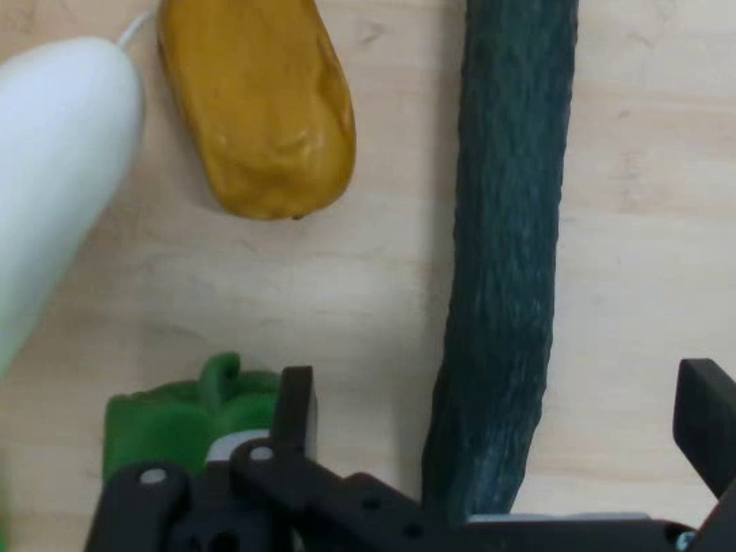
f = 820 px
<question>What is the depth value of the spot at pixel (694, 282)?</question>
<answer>Looks like 0.305 m.</answer>
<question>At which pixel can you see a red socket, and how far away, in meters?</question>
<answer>I can't see the red socket here.</answer>
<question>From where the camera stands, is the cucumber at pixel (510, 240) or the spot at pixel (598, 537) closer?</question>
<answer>That would be the spot at pixel (598, 537).</answer>
